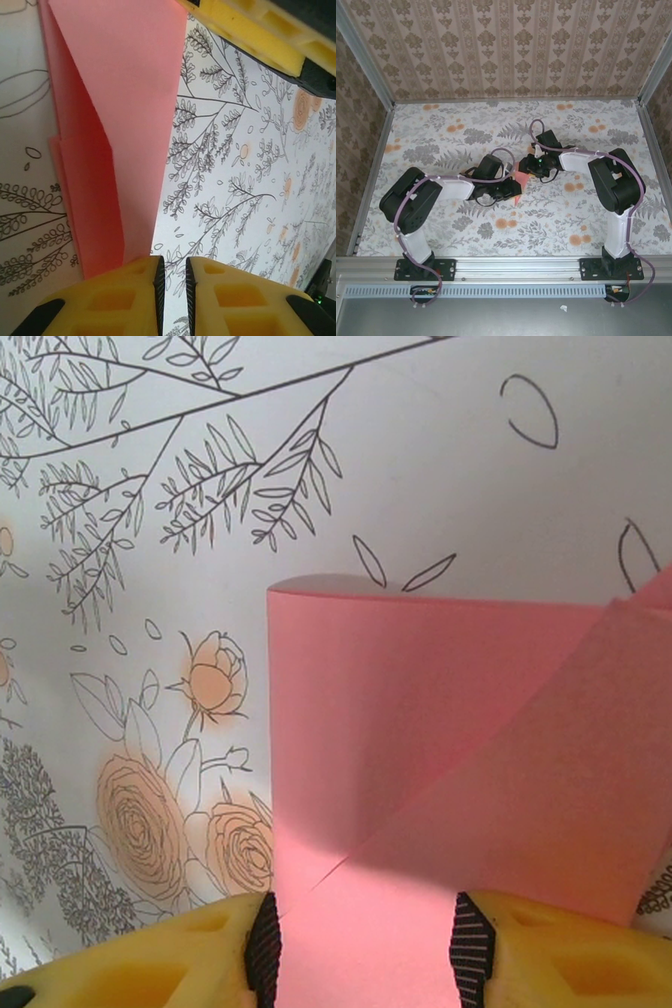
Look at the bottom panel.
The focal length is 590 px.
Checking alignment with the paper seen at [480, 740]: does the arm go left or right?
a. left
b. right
b.

